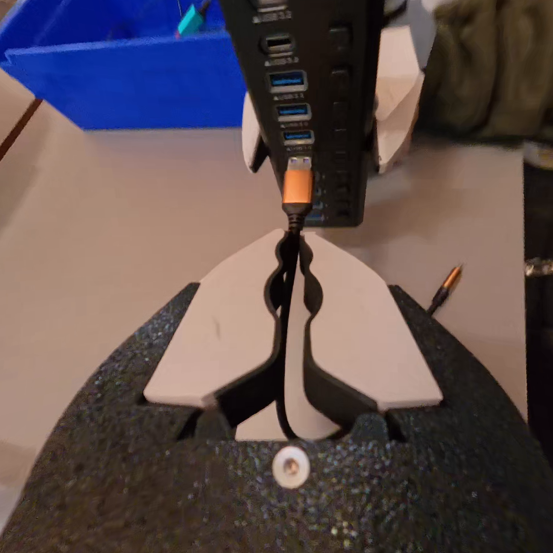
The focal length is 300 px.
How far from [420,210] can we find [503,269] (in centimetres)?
7.6

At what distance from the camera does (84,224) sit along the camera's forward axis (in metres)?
0.328

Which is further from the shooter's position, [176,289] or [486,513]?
[176,289]

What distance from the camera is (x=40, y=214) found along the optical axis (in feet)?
1.141

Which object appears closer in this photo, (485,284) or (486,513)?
(486,513)

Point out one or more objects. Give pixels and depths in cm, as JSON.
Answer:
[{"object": "blue plastic bin", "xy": [120, 55], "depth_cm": 25.6}, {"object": "beige worktop", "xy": [108, 211], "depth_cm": 32.7}, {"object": "long black multi-port hub", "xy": [307, 62], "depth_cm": 10.2}, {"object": "orange-sleeved metal USB plug", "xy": [298, 186], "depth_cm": 13.6}]

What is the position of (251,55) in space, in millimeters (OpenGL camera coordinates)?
(-9, 78, -102)

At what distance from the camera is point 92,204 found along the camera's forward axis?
336 mm

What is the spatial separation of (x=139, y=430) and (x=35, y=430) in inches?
10.72

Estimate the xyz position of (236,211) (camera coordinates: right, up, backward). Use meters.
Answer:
(-0.037, 0.064, -0.290)

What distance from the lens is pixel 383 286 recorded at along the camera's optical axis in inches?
3.64

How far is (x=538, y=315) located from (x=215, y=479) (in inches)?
10.35

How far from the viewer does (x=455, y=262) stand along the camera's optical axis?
22.5 centimetres

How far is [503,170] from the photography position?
24.0 cm

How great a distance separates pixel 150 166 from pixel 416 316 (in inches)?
13.28

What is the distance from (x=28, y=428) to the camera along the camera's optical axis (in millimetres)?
262

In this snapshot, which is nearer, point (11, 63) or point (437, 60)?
point (437, 60)

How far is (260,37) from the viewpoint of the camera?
9.7 centimetres
